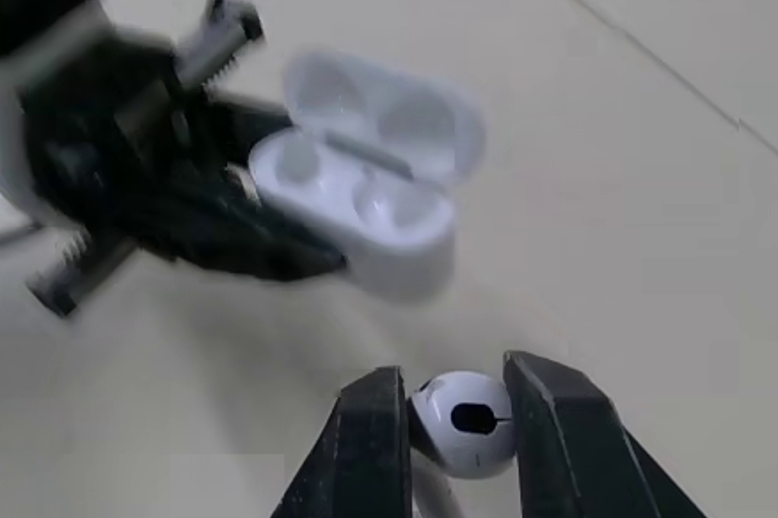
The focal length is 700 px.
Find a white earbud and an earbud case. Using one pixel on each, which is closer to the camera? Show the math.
White earbud: pixel (462, 410), depth ~ 9.4 cm
Earbud case: pixel (384, 139), depth ~ 16.8 cm
Comparison: 9.4 < 16.8
Closer: white earbud
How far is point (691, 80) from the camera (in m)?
0.370
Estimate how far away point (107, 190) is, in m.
0.185
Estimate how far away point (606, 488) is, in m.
0.068
